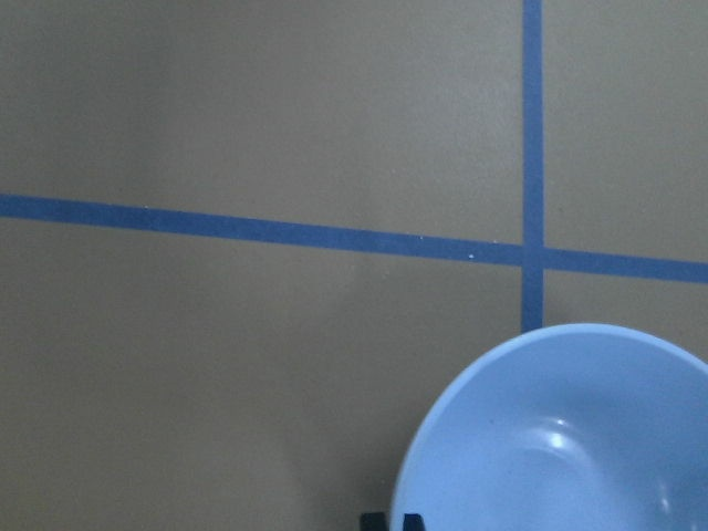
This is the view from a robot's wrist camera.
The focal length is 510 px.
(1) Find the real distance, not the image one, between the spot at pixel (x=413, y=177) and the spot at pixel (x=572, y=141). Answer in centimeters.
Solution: 8.0
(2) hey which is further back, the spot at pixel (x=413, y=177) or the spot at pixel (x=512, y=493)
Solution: spot at pixel (x=413, y=177)
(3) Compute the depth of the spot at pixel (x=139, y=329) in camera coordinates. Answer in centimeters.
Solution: 21.1
